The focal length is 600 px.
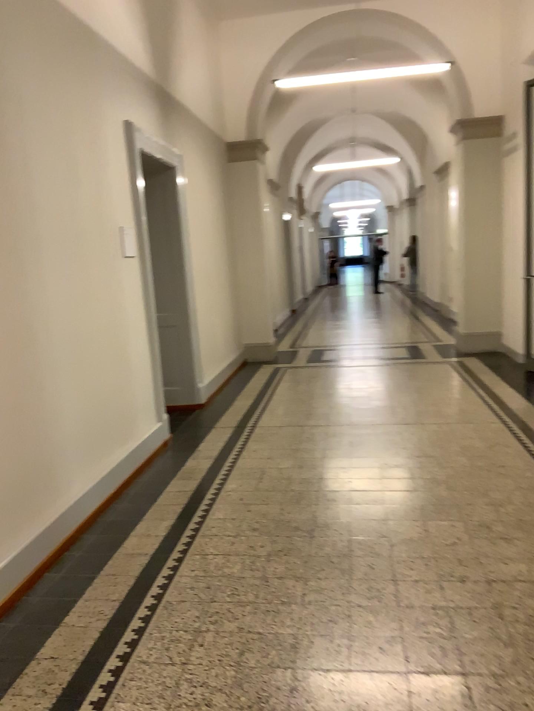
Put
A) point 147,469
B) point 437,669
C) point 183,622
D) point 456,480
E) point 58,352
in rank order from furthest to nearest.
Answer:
point 147,469 → point 456,480 → point 58,352 → point 183,622 → point 437,669

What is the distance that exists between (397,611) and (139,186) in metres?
3.57

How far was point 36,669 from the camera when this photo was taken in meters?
2.21

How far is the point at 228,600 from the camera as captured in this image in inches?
101

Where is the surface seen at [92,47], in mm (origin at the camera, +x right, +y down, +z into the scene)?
(-1149, -1998, 3885)

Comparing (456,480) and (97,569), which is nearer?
(97,569)

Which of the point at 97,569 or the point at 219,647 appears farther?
the point at 97,569

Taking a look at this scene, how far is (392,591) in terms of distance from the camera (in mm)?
2570

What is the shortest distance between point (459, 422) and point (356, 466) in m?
1.30

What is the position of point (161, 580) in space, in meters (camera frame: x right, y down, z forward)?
(-0.50, 1.06, 2.78)

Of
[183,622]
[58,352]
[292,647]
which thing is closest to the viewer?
[292,647]

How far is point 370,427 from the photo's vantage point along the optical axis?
490cm

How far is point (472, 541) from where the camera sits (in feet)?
9.72

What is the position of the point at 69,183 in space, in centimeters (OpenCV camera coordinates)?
(-115, -99, 347)

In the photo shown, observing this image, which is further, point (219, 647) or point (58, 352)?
point (58, 352)

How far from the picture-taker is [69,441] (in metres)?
3.33

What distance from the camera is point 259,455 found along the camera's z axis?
440cm

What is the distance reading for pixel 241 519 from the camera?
336 centimetres

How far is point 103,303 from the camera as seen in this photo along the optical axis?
387cm

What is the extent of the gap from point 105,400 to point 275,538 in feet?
4.81

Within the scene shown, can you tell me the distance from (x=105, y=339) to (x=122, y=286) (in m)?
0.51

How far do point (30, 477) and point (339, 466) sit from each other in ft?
6.65

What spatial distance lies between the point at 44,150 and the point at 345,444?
2854 millimetres
